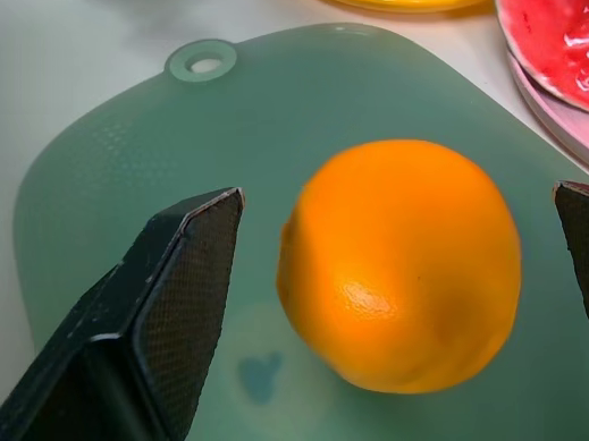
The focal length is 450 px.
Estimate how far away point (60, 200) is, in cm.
18.6
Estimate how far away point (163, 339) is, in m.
0.061
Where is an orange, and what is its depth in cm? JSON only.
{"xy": [401, 265], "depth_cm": 10.0}
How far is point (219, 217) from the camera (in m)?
0.085
